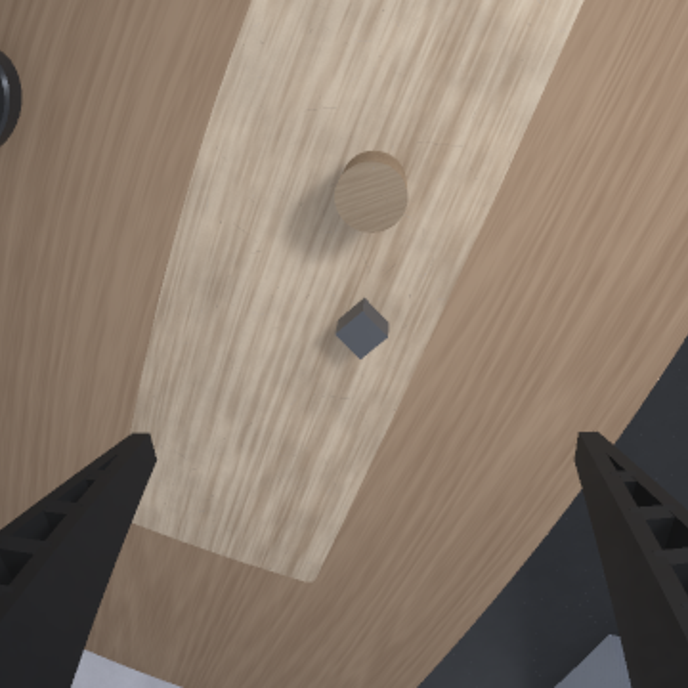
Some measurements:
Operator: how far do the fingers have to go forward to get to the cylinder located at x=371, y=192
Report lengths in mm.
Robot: 285
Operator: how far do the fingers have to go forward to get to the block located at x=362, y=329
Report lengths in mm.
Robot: 311
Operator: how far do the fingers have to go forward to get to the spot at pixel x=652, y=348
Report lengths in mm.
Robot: 343
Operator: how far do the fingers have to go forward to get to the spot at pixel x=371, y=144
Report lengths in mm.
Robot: 340
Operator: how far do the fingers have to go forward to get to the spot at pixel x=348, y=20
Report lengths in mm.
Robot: 341
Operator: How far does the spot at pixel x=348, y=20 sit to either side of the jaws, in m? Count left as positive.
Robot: 0.031
